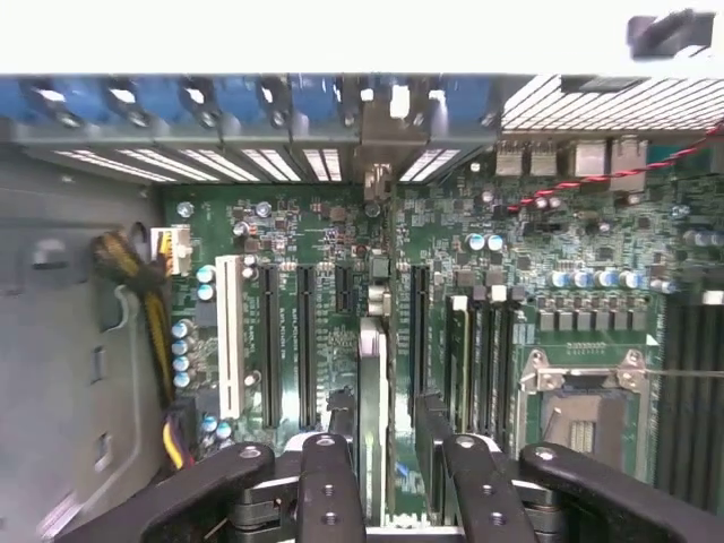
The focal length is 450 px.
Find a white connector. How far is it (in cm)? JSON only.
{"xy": [230, 266], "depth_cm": 22.9}
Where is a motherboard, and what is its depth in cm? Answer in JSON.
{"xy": [528, 300], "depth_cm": 24.6}
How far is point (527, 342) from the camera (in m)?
0.248
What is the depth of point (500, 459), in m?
0.103
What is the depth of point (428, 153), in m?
0.154
